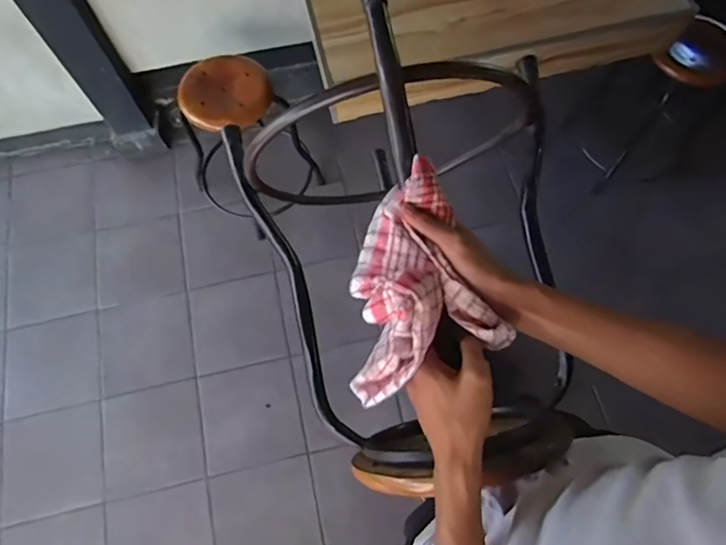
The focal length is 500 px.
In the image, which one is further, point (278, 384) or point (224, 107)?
point (278, 384)

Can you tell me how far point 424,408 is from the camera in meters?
0.447

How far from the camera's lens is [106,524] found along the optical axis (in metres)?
1.334

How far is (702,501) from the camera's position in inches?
11.68

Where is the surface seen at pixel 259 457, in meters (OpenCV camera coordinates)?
(-0.290, 0.520, 1.409)

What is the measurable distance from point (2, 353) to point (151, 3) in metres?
1.109

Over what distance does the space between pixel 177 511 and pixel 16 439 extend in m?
0.514

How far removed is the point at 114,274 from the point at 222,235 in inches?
14.45

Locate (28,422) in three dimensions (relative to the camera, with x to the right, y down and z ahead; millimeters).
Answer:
(-956, 429, 1432)

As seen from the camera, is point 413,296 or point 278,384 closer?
point 413,296

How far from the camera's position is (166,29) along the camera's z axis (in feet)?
4.767

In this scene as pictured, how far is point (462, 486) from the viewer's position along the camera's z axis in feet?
1.342

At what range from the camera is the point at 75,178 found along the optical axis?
171.3 cm

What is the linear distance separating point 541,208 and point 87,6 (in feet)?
4.807

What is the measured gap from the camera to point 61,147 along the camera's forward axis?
1.728m

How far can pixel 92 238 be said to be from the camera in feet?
5.398

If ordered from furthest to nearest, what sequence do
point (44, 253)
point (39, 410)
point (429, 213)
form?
point (44, 253) > point (39, 410) > point (429, 213)

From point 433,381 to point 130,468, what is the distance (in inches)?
49.42

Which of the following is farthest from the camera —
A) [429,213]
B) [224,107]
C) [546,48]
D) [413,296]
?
[224,107]

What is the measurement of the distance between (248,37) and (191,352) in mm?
958

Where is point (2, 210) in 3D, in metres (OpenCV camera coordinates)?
(-1.201, -0.207, 1.670)

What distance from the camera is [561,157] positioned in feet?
5.371
